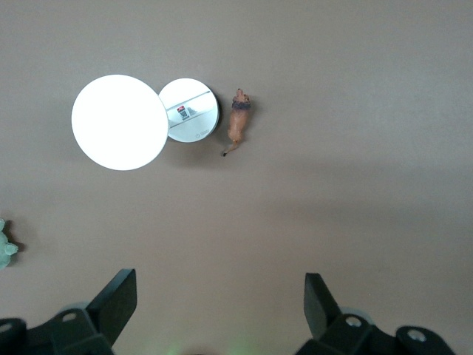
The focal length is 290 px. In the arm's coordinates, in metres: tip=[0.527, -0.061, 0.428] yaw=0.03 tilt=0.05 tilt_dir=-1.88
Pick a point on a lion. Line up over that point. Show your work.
Lion: pixel (238, 122)
Spot straight below the gripper: (237, 182)
Offset right in the image ≈ 0.006 m
Offset up in the image ≈ 0.118 m
Image right, in the arm's axes = (cos(yaw), sin(yaw)) = (cos(0.03), sin(0.03)) = (1.000, 0.030)
Image up, in the arm's axes = (-sin(yaw), cos(yaw)) = (-0.030, 1.000)
Move = offset right × image right + offset up × image up = 0.006 × (1.000, 0.030) + 0.118 × (-0.030, 1.000) = (0.002, 0.118) m
Target = tip + move = (0.527, -0.061) + (0.002, 0.118) = (0.529, 0.057) m
Length of the move = √(0.002² + 0.118²) = 0.118 m
Lined up before the move (within 0.02 m)? 0.118 ≥ 0.02, so no
